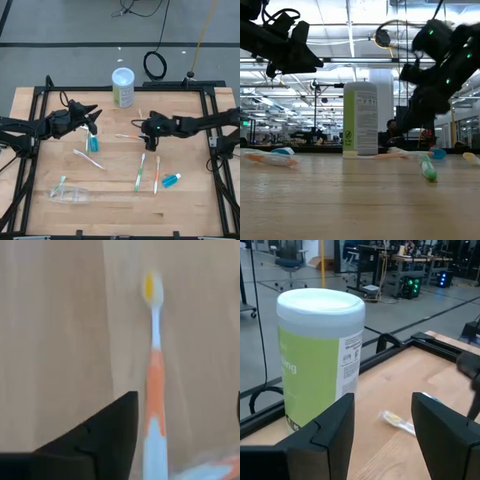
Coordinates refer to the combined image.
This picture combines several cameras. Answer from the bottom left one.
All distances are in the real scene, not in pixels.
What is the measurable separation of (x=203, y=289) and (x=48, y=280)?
0.119 m

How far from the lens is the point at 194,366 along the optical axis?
174mm

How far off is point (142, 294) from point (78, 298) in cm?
4.7

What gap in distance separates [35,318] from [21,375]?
0.134ft

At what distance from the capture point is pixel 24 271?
20.2 centimetres

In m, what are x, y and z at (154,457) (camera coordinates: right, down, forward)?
(0.021, 0.058, 0.153)

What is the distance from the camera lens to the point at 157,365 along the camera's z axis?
6.86 inches

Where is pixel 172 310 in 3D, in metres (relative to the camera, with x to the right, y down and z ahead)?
(0.040, -0.037, 0.190)

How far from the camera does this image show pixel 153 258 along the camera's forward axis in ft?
0.684

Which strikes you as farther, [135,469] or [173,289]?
[173,289]

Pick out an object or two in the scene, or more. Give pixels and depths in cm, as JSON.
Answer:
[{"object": "orange toothbrush", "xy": [153, 384], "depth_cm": 16.9}]

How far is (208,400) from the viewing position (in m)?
0.165

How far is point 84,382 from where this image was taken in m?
0.171

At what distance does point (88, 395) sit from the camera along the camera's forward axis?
0.168 meters

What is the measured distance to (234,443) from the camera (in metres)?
0.155

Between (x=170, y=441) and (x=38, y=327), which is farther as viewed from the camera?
(x=38, y=327)

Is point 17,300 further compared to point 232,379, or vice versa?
point 17,300
